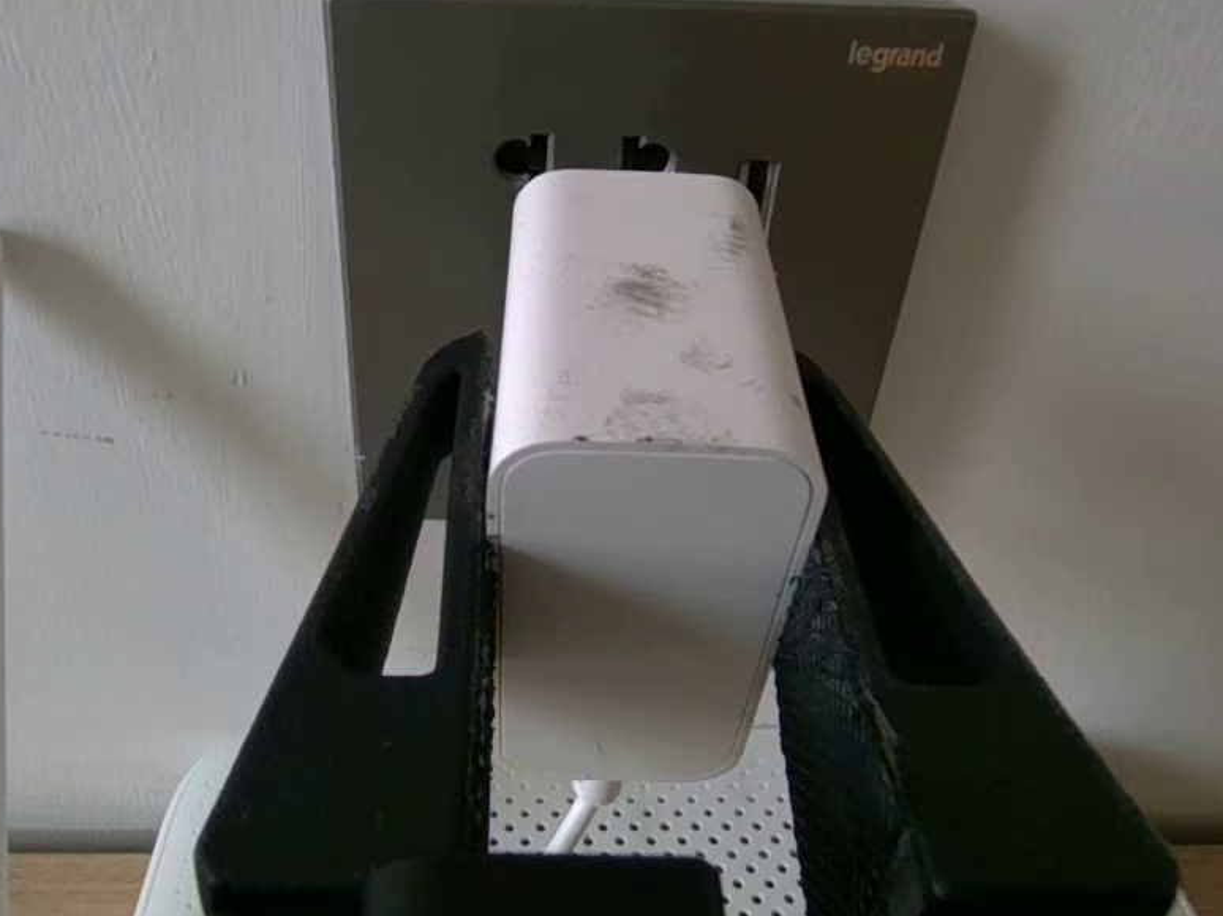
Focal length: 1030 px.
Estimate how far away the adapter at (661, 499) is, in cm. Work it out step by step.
Real size ≈ 3.1 cm
Endpoints: (489, 499), (825, 499)
Size in the image = 825 - 489 = 336 px
Distance = focal length × real size / size in the image = 1030 × 3.1 / 336 = 9.5 cm
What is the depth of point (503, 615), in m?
0.104
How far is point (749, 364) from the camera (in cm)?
10.0
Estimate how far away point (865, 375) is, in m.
0.170
